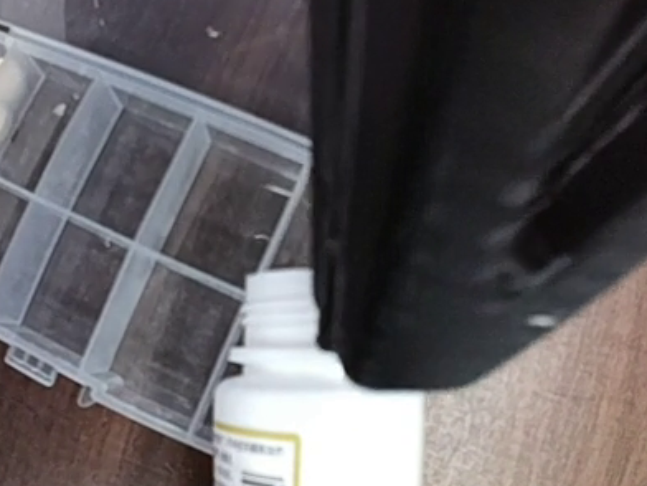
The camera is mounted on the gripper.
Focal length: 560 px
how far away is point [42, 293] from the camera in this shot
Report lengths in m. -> The depth is 0.119 metres.
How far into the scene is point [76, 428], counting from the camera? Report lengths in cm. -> The depth is 11.6 centimetres.
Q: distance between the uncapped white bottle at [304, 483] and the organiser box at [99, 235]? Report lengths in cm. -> Around 8.1 centimetres, point to point.
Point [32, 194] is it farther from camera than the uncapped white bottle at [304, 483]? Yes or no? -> yes
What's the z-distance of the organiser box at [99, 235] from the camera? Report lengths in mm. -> 123 millimetres or so.
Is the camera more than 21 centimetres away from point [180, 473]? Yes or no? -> no
